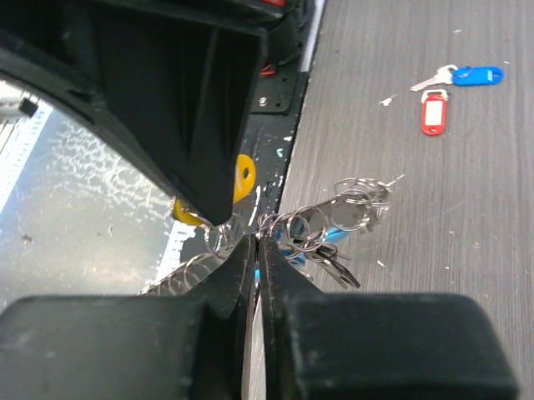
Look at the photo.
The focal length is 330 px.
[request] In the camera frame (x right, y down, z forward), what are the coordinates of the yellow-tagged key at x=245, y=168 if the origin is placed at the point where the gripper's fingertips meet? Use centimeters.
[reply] (-0.6, -3.5, 1.3)
